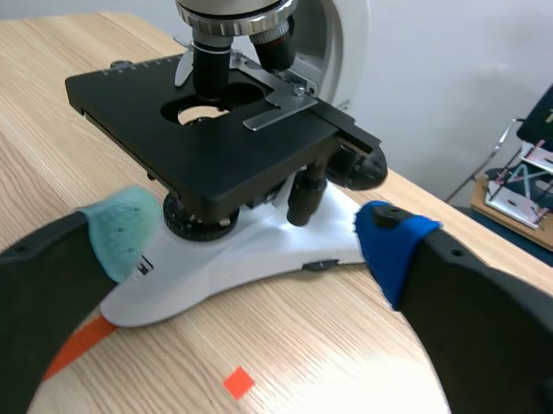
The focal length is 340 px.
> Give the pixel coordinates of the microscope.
(232, 147)
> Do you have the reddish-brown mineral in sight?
no
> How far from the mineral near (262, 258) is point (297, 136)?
This photo doesn't show any mineral.
